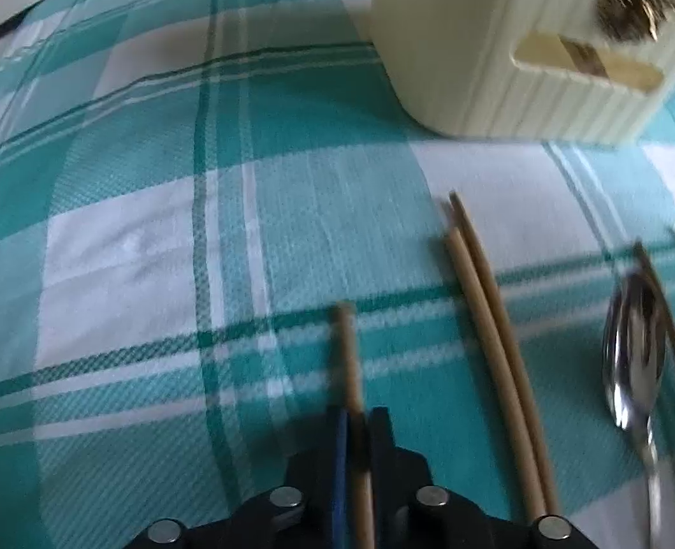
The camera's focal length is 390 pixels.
Operator: What is the distance between the camera and the cream ribbed utensil holder @ (535, 18) in cm?
Robot: It's about 11.5 cm away.
Operator: Can you see a wooden chopstick?
Robot: yes
